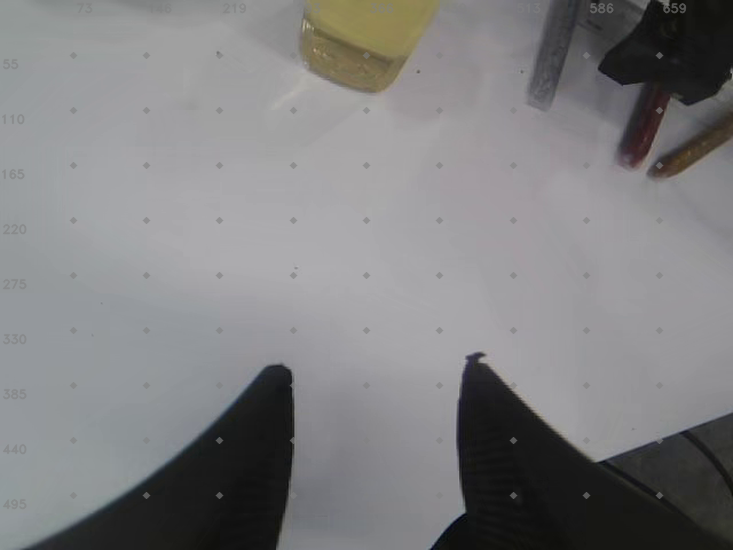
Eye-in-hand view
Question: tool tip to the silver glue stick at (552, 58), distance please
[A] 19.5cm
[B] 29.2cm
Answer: B

